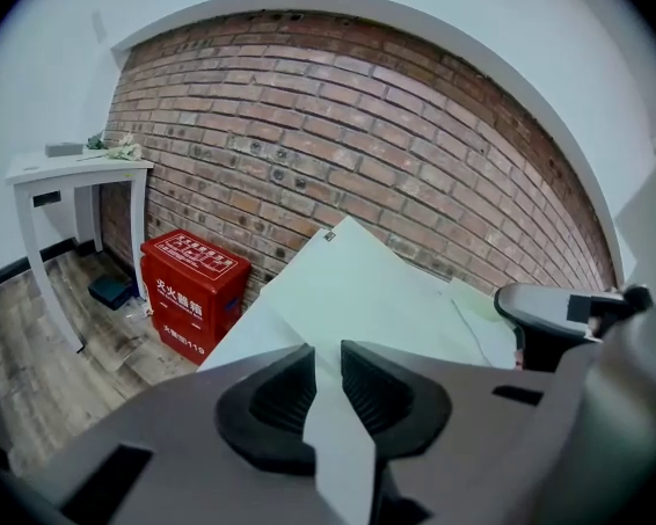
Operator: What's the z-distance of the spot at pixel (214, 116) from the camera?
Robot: about 42 cm
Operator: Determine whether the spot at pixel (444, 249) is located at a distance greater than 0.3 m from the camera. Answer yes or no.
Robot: yes
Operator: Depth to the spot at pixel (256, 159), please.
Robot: about 47 cm
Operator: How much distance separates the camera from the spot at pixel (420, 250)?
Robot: about 51 cm
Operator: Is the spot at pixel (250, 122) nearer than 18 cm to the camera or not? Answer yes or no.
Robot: no
